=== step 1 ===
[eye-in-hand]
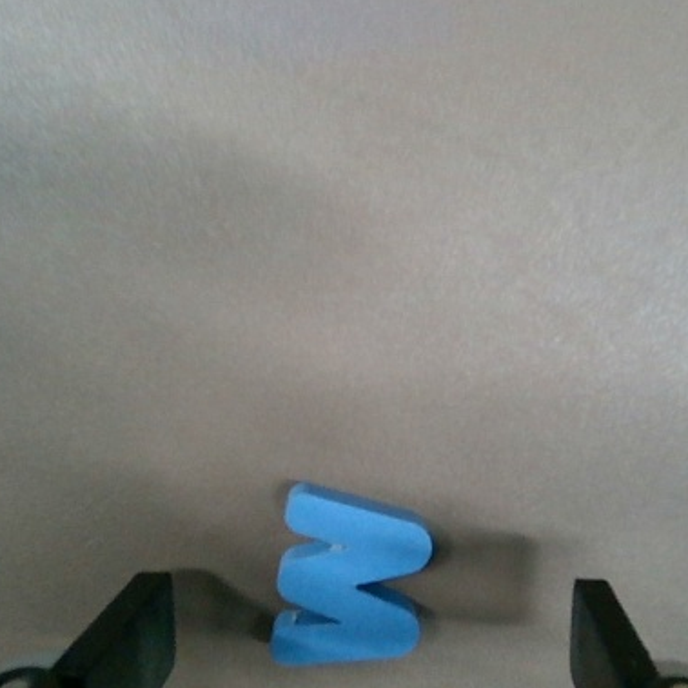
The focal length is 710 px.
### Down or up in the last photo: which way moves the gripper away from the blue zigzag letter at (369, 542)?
down

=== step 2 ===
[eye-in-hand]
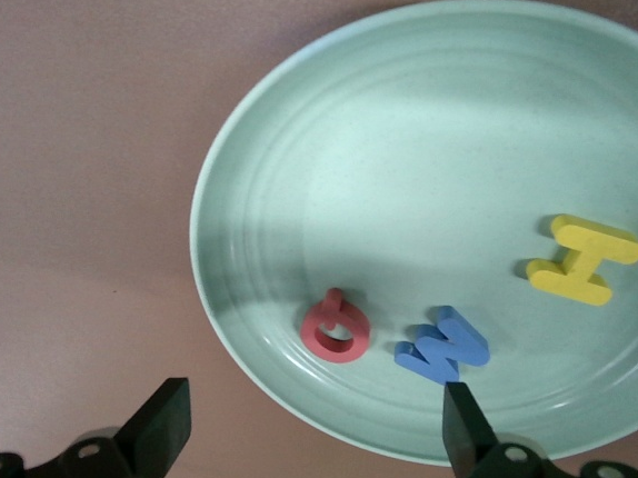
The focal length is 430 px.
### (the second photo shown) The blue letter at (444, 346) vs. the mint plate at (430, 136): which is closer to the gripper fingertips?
the blue letter

